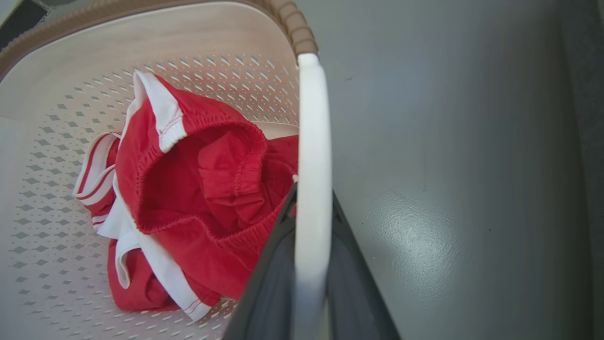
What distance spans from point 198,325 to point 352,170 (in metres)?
0.19

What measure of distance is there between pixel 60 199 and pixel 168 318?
152 millimetres

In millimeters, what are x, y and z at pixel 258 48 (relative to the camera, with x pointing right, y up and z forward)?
(-28, 76, 146)

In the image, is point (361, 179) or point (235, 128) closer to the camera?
point (235, 128)

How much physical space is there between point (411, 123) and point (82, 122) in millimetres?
320

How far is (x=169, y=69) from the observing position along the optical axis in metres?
0.18

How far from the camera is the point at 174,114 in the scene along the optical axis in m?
0.15

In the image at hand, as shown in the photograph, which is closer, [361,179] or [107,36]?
[107,36]

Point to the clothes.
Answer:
[188, 198]

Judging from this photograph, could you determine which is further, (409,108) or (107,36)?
(409,108)

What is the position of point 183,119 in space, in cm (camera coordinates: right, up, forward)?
(-7.7, 3.1, 14.7)

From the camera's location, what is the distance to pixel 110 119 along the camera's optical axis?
228 mm

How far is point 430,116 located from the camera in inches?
8.81

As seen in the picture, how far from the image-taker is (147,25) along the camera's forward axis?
0.468 ft

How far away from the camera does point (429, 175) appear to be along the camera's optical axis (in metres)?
0.22

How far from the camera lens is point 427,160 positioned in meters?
0.22

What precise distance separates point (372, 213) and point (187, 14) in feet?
0.68

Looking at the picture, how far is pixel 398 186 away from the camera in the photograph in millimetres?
220
